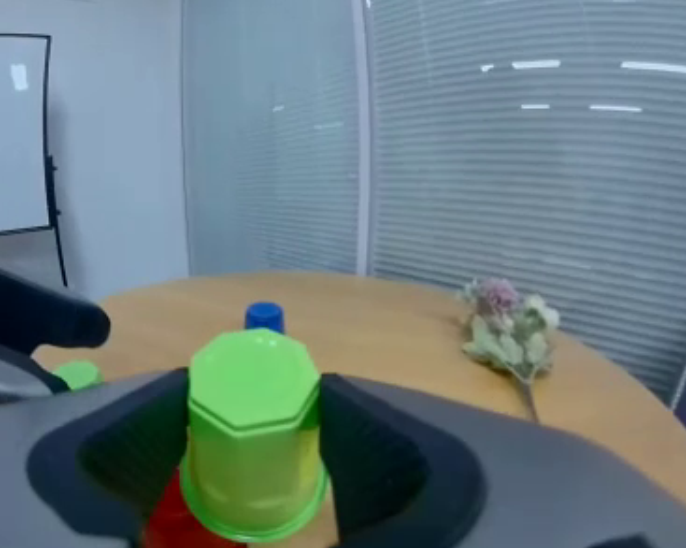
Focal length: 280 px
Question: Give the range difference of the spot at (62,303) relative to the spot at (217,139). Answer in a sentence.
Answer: That's about -38.6in.

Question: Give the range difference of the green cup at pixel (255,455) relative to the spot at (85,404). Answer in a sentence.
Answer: That's about 1.4in.

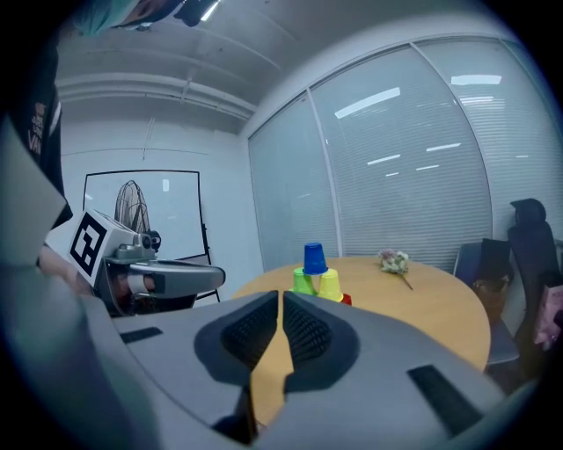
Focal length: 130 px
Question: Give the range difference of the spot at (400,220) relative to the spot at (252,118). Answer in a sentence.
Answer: That's about -38.7in.

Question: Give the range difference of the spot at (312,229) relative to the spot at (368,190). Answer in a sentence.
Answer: That's about 13.5in.

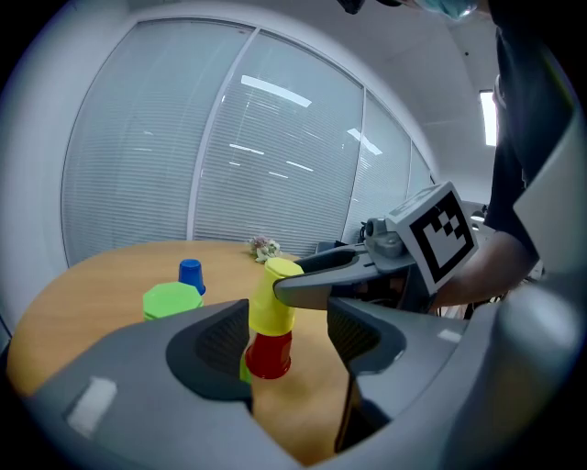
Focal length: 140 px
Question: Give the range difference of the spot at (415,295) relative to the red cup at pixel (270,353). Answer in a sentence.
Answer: That's about -2.4in.

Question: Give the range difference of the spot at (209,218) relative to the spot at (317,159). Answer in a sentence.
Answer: That's about -7.4in.

